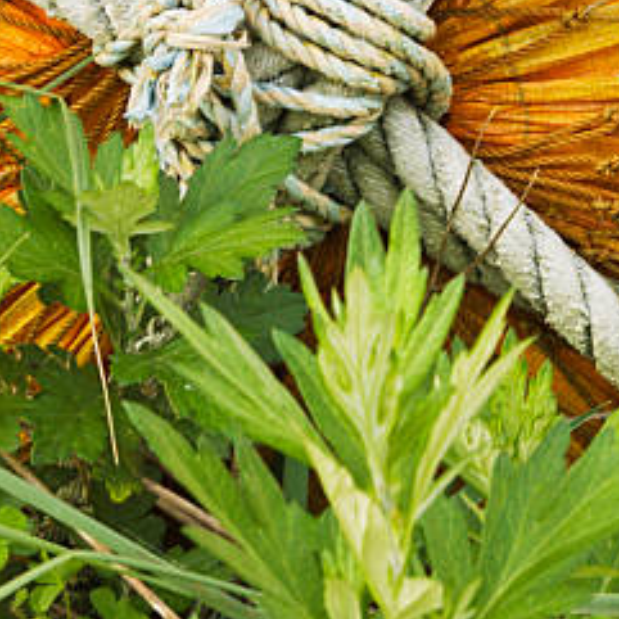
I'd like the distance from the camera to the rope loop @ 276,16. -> 107.3 centimetres
